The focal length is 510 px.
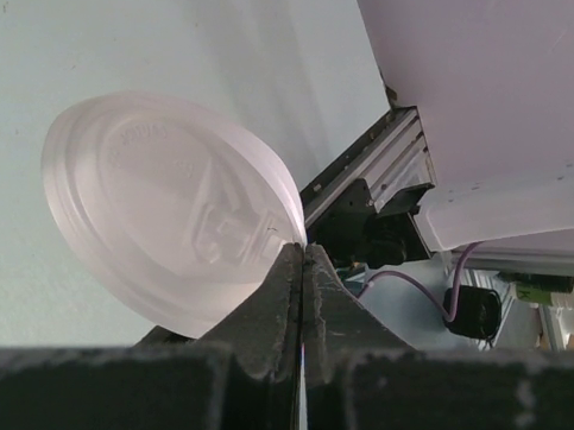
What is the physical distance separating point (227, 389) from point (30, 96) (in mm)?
410

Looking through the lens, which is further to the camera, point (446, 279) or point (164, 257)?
point (446, 279)

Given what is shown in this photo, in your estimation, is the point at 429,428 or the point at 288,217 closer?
the point at 429,428

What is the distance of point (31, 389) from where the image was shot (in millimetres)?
34

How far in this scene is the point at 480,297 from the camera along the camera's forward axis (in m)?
0.890

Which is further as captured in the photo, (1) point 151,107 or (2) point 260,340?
(1) point 151,107

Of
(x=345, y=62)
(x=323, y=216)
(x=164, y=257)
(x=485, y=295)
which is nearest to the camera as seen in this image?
(x=164, y=257)

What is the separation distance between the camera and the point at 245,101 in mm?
554

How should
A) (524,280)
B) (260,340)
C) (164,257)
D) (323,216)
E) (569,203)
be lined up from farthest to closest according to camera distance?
(524,280)
(323,216)
(569,203)
(164,257)
(260,340)

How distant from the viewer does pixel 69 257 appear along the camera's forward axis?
411 millimetres

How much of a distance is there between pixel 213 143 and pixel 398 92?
2.396ft

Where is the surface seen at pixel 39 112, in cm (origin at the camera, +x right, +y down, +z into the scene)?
(-18.8, -7.8, 39.1)

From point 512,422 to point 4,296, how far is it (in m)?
0.409

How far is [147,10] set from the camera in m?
0.461

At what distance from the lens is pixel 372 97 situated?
75.2 cm

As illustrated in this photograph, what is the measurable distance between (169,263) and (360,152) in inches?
22.29

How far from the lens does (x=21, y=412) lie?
0.108 ft

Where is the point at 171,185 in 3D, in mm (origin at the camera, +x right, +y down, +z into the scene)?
(-41, -11, 186)

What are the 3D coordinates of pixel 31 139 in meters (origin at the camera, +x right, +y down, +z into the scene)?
(-0.192, -0.057, 0.388)

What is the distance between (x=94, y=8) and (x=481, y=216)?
1.312 ft

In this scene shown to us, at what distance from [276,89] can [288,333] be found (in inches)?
21.00

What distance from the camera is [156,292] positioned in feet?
0.631

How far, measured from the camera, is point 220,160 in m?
0.179
